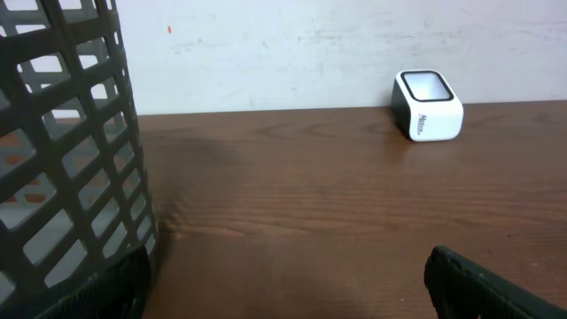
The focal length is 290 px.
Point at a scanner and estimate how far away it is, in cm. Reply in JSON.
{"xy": [428, 105], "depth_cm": 44.5}
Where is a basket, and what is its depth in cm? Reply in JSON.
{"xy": [61, 151], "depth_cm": 13.8}
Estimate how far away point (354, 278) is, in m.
0.270
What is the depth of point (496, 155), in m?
0.454
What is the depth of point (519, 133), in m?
0.518
